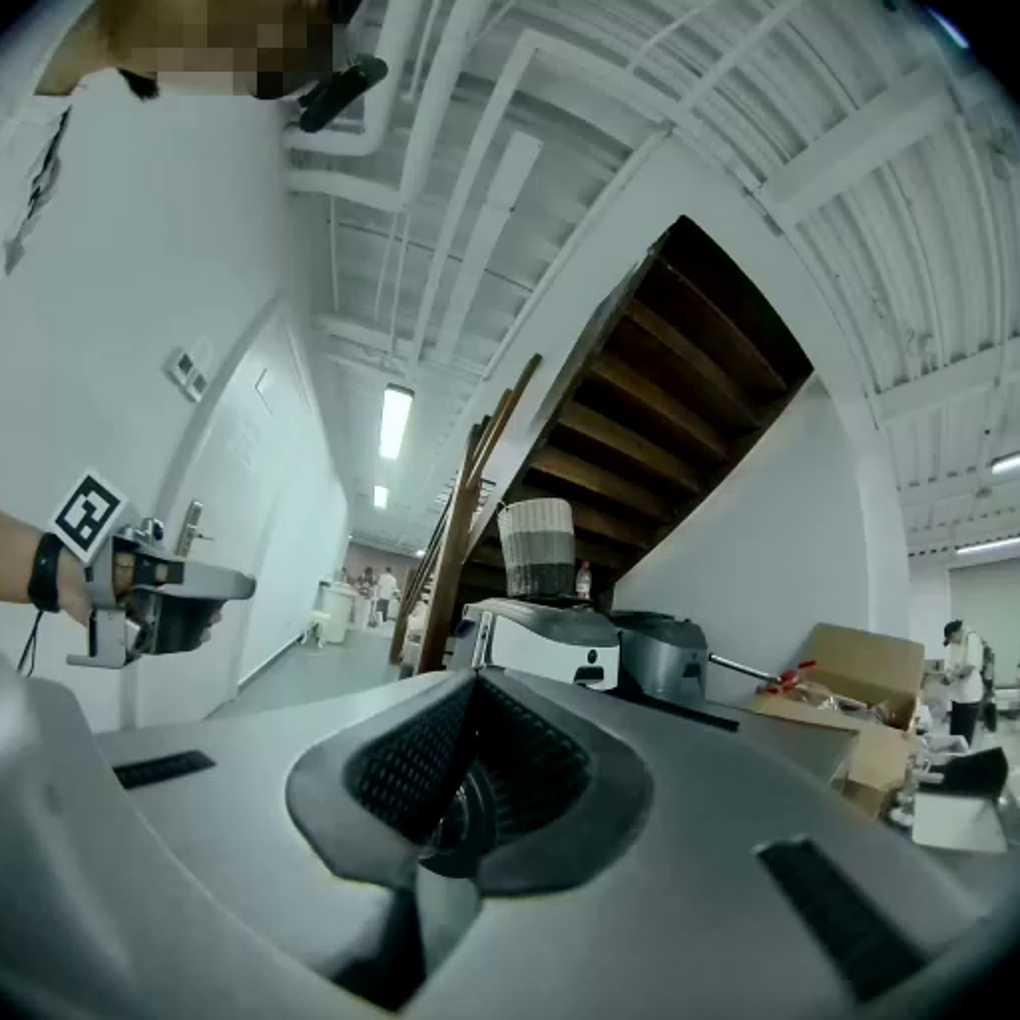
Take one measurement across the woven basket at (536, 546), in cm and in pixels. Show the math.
Actual span ≈ 33.4 cm
Opposite edges: (502, 552), (575, 548)
Span in pixels = √((575 - 502)² + (552 - 548)²) = 73 px
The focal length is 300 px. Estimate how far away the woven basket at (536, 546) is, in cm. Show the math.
Depth = focal length × actual span / span in pixels = 300 × 33.4 / 73 = 137.3 cm
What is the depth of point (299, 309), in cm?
122.6
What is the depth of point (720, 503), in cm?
162.3
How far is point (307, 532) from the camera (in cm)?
266.8
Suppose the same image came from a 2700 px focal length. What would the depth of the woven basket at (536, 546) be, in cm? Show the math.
Depth = focal length × actual span / span in pixels = 2700 × 33.4 / 73 = 1235.3 cm
